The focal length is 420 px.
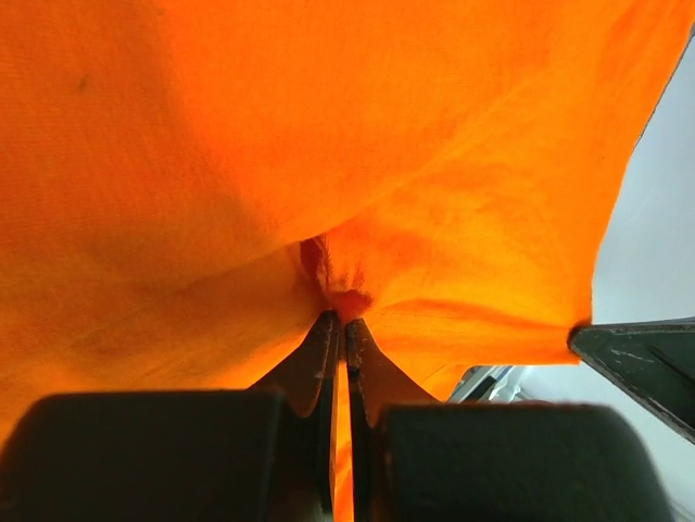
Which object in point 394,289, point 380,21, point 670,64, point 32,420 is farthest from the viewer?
point 670,64

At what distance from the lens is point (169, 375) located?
0.366 feet

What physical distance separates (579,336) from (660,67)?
129 millimetres

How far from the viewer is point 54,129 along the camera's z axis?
0.07 meters

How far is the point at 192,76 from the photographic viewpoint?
0.263 feet

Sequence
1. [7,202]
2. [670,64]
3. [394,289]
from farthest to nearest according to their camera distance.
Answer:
[670,64]
[394,289]
[7,202]

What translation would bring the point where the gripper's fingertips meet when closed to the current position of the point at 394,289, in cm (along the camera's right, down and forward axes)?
(1.9, -1.0, 1.4)

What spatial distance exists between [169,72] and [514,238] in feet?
0.55

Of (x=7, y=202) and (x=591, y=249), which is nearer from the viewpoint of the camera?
(x=7, y=202)

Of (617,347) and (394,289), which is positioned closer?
(394,289)

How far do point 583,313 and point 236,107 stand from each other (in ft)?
0.68

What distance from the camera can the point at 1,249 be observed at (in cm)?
7.1

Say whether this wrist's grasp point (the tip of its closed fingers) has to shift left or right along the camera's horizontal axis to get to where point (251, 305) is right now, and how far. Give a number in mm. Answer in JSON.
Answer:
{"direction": "left", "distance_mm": 26}

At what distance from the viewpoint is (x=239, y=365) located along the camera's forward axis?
0.13 m

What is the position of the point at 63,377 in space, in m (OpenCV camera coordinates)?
(-0.061, 0.024, 0.089)

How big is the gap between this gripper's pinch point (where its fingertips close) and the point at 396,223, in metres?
0.04

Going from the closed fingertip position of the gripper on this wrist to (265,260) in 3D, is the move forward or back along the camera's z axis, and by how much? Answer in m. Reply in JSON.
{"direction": "back", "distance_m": 0.034}

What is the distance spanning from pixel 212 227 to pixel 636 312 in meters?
0.61

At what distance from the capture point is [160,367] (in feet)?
0.35

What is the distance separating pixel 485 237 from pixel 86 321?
156 mm

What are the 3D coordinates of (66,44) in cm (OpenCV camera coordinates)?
(-4.4, -3.4, 6.5)

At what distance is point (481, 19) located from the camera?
128mm

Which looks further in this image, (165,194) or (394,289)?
(394,289)

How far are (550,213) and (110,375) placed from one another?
0.19m

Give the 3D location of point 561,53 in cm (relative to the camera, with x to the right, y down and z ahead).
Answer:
(8.1, -8.0, 15.9)

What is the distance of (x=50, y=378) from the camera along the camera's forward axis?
0.09m

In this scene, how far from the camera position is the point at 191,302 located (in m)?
0.11
